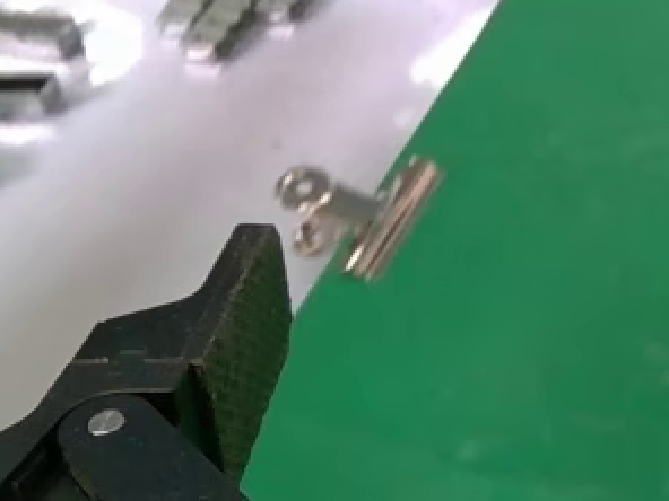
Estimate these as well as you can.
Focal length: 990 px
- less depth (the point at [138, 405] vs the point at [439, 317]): the point at [138, 405]
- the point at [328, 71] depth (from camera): 729 mm
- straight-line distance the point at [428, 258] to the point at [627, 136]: 121 mm
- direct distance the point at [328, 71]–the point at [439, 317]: 372 mm
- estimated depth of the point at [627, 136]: 455 mm
